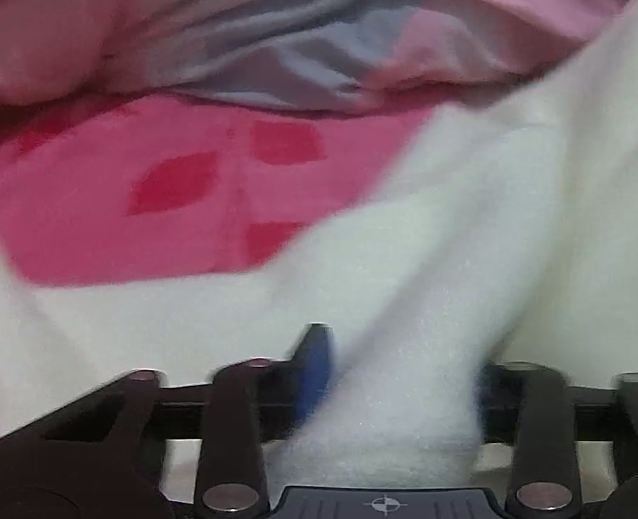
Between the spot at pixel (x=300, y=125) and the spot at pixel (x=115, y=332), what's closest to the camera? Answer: the spot at pixel (x=115, y=332)
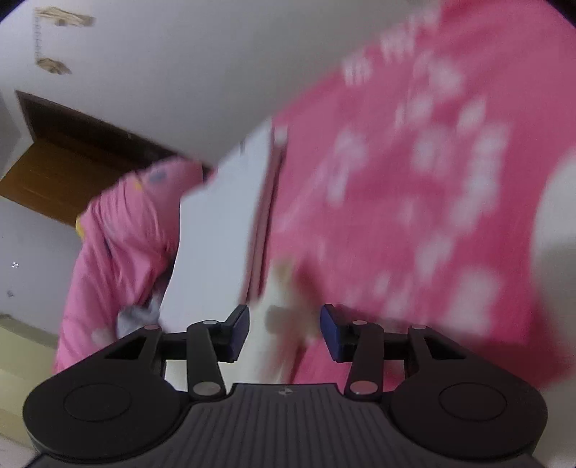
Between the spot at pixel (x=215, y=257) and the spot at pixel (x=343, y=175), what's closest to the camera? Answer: the spot at pixel (x=343, y=175)
